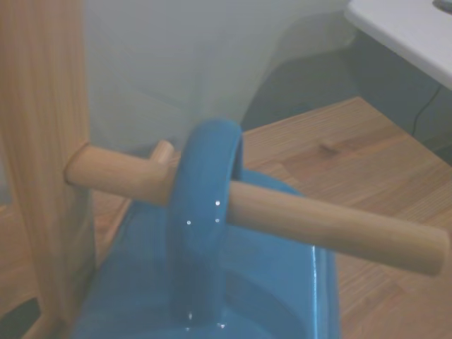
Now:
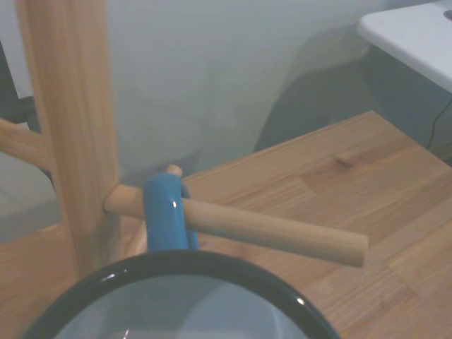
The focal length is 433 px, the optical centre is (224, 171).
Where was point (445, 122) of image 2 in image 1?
[426, 118]
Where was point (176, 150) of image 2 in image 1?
[152, 135]
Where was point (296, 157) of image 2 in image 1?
[278, 141]
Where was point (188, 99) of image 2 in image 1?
[166, 81]
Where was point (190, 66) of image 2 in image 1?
[168, 44]
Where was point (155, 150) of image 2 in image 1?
[128, 133]
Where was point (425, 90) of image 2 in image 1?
[409, 84]
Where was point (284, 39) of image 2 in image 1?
[268, 21]
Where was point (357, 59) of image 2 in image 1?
[342, 48]
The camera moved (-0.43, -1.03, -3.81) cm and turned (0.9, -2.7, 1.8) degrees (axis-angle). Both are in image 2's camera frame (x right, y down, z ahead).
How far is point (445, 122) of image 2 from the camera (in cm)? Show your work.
In image 1: (426, 118)
Lens distortion: small
With the camera's turn undone = (426, 118) rotated by (-0.9, 2.7, -1.8) degrees = (449, 117)
Disparity in y = 117 - 122 = -5 px, too small to triangulate
Depth: about 135.6 cm
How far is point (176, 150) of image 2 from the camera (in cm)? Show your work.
In image 1: (152, 135)
Lens distortion: small
With the camera's turn undone = (152, 135) rotated by (-0.9, 2.7, -1.8) degrees = (172, 144)
Disparity in y = 144 - 150 = -6 px, too small to triangulate
Depth: about 86.8 cm
